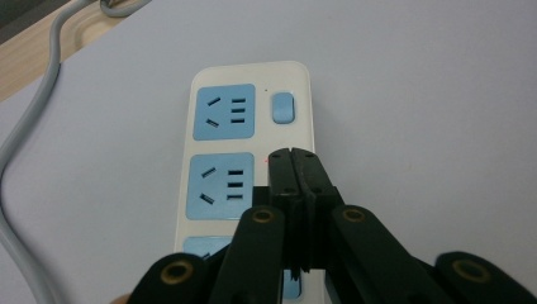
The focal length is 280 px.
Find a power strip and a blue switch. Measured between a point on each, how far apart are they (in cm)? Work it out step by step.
Power strip: at (251, 117), depth ≈ 15.0 cm
Blue switch: at (283, 98), depth ≈ 15.1 cm
Offset across the image ≈ 2.0 cm
Depth offset = 15.1 - 15.0 = 0.1 cm
Distance = √(offset across the image² + depth offset²) = √(2.0² + 0.1²) = 2.0 cm
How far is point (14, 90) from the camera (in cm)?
24.6
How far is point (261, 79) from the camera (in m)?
0.158
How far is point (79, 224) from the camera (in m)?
0.173
